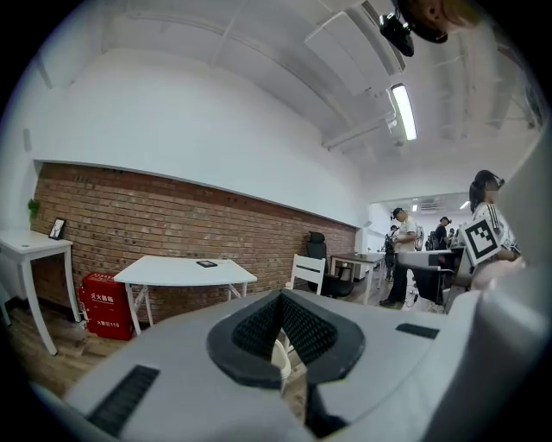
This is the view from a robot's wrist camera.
- Tell me which of the surface at (x=216, y=286) and the surface at (x=287, y=146) sits nearer to the lens.
- That would be the surface at (x=216, y=286).
- Taking depth into account, what's the distance between the surface at (x=281, y=123) and the surface at (x=385, y=148)? No need to be exact.
- Roughly 2.54m.
- Need the closer of the surface at (x=281, y=123) and the surface at (x=230, y=186) to the camera.
- The surface at (x=230, y=186) sits closer.
- distance camera the surface at (x=214, y=206)
No need to be exact.
- About 1.19m from the camera.
